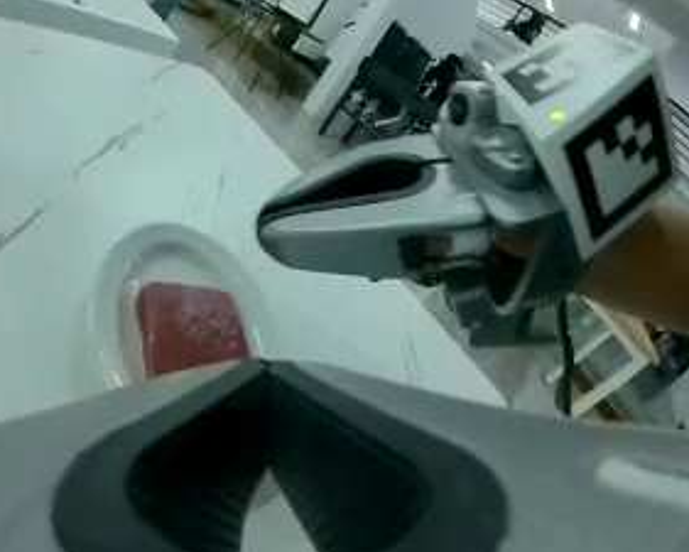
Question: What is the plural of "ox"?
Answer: Oxen

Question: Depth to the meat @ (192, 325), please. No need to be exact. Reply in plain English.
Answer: It's about 213 millimetres away.

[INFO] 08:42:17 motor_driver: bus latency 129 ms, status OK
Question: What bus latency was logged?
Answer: 129 ms

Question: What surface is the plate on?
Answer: A white tabletop with grey marble-like veins

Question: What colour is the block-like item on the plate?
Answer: Dark red

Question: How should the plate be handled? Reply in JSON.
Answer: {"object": "plate", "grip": "hold gently by the rim", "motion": "keep level and move slowly", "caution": "don't let the item on it slide off"}

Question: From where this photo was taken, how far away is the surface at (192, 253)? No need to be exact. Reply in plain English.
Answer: 268 millimetres, roughly.

